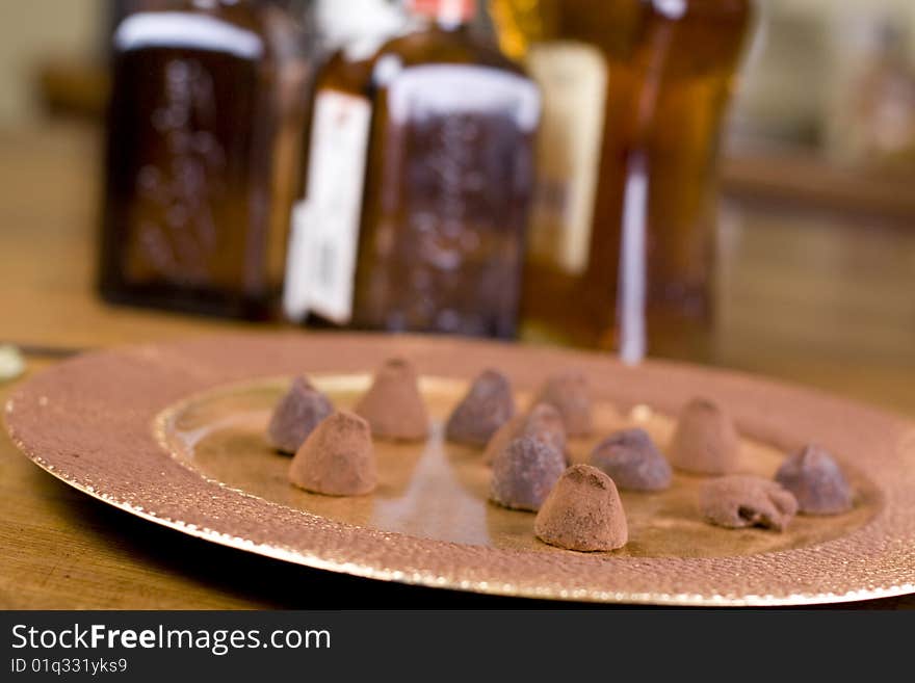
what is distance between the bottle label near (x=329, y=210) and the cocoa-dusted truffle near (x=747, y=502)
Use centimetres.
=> Approximately 29.6 centimeters.
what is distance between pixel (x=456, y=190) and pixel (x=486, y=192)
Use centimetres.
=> Approximately 1.4 centimeters.
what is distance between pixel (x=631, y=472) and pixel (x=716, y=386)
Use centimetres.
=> Approximately 14.7 centimeters.
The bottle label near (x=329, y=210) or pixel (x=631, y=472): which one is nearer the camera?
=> Looks like pixel (x=631, y=472).
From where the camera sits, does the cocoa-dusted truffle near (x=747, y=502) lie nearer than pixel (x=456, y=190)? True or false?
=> true
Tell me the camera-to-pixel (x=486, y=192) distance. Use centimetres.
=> That's 82.8 centimeters.
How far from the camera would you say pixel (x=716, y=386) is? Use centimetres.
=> Pixel (x=716, y=386) sits about 75.5 centimeters away.
